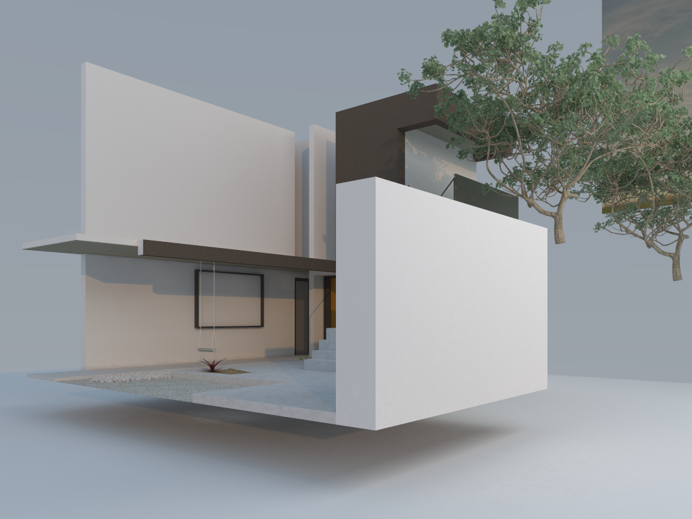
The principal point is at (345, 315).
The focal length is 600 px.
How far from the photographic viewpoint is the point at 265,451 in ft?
24.6

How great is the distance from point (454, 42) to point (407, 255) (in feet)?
14.0

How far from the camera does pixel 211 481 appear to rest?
242 inches

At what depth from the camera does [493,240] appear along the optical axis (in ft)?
24.3

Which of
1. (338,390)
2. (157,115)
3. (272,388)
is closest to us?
(338,390)

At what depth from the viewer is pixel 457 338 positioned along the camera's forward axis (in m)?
6.72

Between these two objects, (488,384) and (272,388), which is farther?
(272,388)

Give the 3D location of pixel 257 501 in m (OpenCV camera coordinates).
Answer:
(-0.81, 1.70, 5.49)

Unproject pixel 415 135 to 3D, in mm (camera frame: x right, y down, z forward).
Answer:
(1577, -4067, 13451)

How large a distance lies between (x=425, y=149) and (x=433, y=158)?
0.39 meters

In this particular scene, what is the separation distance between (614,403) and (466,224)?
6.74m

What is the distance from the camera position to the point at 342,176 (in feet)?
45.4

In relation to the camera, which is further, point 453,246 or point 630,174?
point 630,174

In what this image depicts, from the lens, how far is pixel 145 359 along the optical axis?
1218 cm

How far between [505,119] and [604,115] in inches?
60.6

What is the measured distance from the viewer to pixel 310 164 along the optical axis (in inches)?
588

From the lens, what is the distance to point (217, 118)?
1358cm

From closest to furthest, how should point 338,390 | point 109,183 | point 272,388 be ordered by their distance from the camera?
point 338,390 → point 272,388 → point 109,183

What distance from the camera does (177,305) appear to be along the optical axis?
12764 millimetres

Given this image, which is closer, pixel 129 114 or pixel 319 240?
pixel 129 114

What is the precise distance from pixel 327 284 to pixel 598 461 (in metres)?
9.23

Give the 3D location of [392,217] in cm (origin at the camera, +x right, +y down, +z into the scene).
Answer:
(45, -95, 575)

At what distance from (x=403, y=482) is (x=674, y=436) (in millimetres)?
4689
